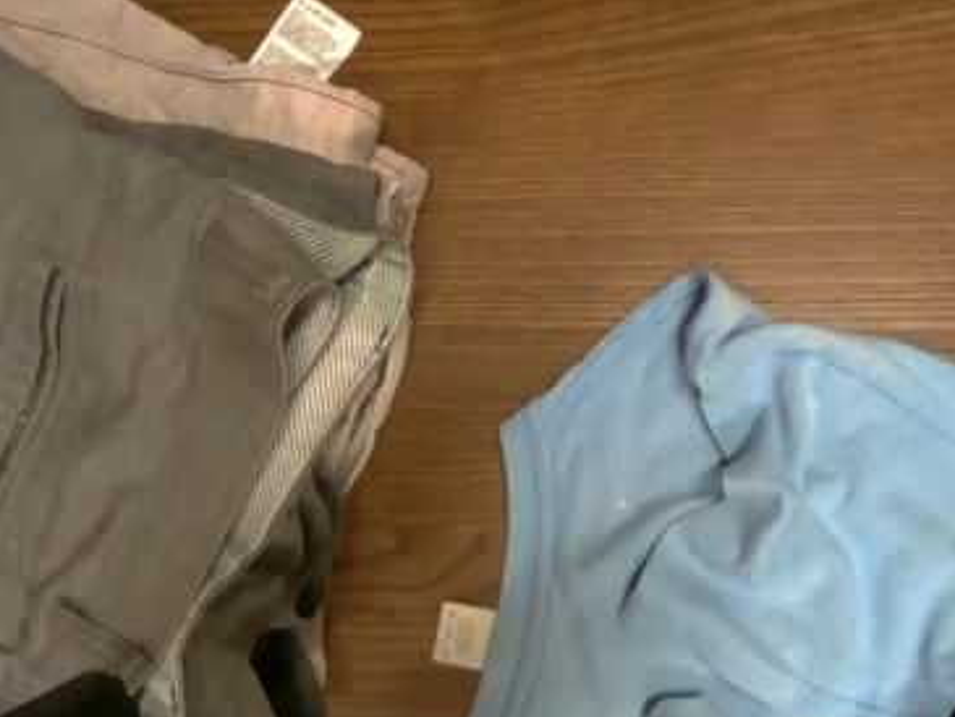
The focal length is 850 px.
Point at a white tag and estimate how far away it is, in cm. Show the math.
Pixel: (312, 40)
Opposite edges: (274, 23), (337, 67)
Span in the image = √((337 − 274)² + (67 − 23)²) = 77 px
Actual span ≈ 3.7 cm
Distance from the camera = focal length × actual span / span in the image = 850 × 3.7 / 77 = 40.8 cm
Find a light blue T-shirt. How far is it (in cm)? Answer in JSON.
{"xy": [835, 540], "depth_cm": 35.2}
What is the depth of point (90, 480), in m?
0.308
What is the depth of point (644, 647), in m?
0.358
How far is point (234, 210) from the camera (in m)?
0.283
